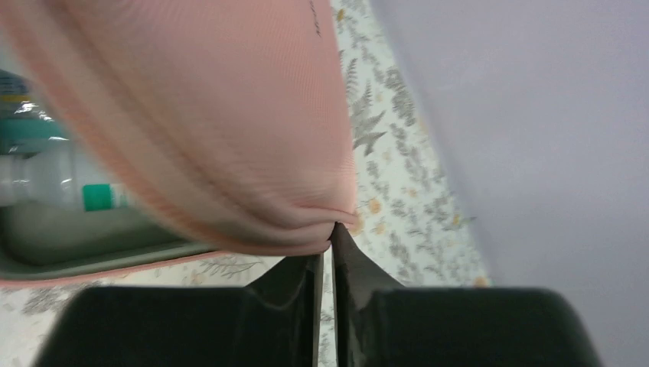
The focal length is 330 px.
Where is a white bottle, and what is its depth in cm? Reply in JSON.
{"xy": [57, 179], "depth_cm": 19.0}
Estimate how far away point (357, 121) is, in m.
0.388
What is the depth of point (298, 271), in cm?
8.9
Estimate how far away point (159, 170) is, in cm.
8.4
